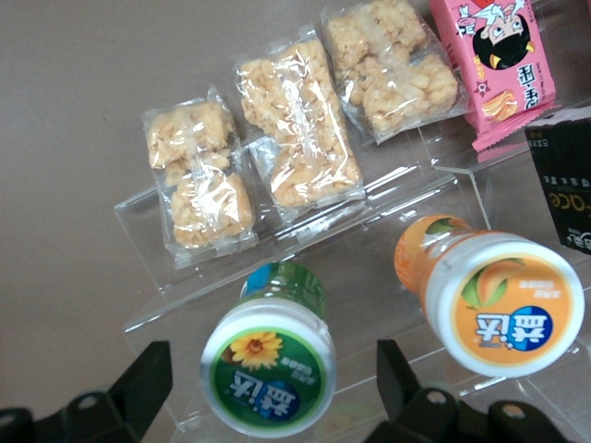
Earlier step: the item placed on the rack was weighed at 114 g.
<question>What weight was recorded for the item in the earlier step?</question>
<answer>114 g</answer>
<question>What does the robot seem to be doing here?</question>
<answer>Picking or placing items on a display rack</answer>
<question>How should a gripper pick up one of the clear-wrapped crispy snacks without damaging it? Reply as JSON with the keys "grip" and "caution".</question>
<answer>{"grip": "hold it gently by the sides with light force", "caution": "the snack looks crumbly, so avoid squeezing or dropping it"}</answer>
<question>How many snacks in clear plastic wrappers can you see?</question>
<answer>There are three snacks in clear wrappers.</answer>
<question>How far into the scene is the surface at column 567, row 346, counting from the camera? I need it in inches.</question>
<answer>Roughly 5.3 inches.</answer>
